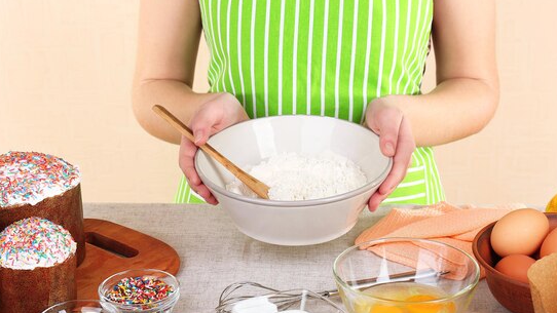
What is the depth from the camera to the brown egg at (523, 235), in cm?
114.0
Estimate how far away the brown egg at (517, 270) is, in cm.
109.8
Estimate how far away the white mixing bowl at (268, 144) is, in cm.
136.1
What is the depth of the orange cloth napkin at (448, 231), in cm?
132.7
